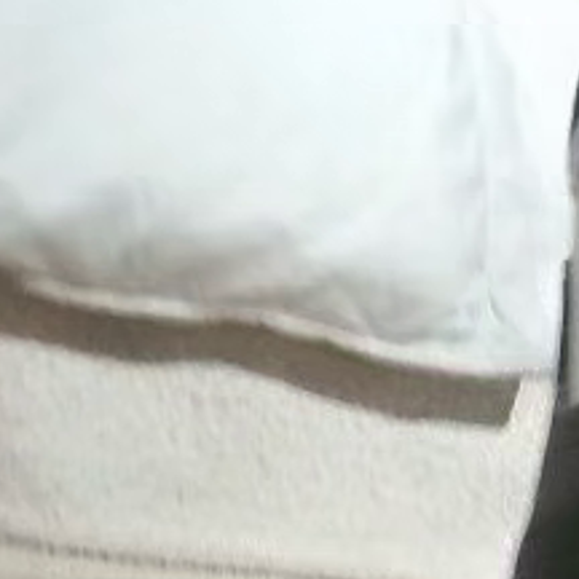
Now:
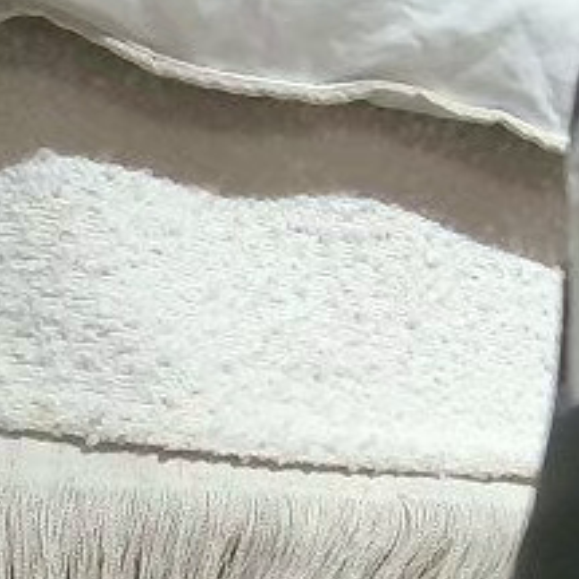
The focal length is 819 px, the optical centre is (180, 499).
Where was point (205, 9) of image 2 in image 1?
[93, 268]
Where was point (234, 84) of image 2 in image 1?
[120, 308]
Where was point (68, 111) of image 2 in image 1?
[5, 306]
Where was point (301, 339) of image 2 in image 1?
[169, 470]
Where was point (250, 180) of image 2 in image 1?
[141, 355]
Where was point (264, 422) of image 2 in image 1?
[131, 529]
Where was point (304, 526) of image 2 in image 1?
out of view
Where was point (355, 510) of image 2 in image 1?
out of view
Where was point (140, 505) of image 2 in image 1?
out of view
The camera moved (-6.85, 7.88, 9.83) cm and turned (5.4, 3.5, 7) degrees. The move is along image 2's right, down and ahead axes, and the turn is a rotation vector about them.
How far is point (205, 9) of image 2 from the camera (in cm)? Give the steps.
Same point in image 1: (93, 268)
Lens distortion: small
Without the rotation = (93, 268) rotated by (-5.4, -3.5, -7) degrees = (22, 363)
Shift in y = 363 - 9 = 354 px
Pixels from centre = 363 - 499 = -136 px
Depth = (focal length * move down - pixels from centre * move ahead) / shift = (819 * 7.88 - (-136) * 9.83) / 354 = (6453.72 - (-1336.88)) / 354 = 7790.6 / 354 = 22.0 cm
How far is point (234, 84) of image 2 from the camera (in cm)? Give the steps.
Same point in image 1: (120, 308)
Lens distortion: small
Without the rotation = (120, 308) rotated by (-5.4, -3.5, -7) degrees = (53, 398)
Shift in y = 398 - 84 = 314 px
Pixels from centre = 398 - 499 = -101 px
Depth = (focal length * move down - pixels from centre * move ahead) / shift = (819 * 7.88 - (-101) * 9.83) / 314 = (6453.72 - (-992.83)) / 314 = 7446.55 / 314 = 23.7 cm
